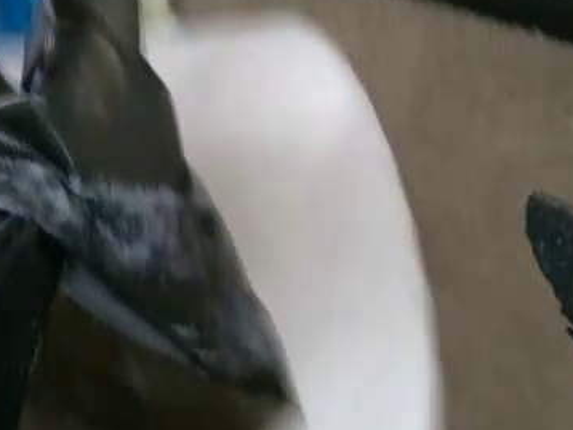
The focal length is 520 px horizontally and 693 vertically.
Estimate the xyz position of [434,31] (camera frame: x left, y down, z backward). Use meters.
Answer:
(-0.165, -0.158, -0.603)

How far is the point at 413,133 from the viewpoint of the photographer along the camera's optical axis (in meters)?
0.575

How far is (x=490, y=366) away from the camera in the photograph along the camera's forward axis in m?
0.474

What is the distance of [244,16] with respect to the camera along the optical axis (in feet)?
2.417

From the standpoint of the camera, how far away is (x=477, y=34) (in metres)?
0.580

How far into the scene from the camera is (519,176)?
517mm

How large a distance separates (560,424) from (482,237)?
0.134 meters

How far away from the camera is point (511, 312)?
482mm

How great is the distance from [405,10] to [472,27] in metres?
0.081

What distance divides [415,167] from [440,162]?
0.084ft

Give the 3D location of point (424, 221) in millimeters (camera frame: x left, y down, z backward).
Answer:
(-136, 4, -538)

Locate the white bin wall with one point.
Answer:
(340, 280)

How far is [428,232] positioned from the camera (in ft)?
1.749

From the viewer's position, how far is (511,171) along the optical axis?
0.521 m
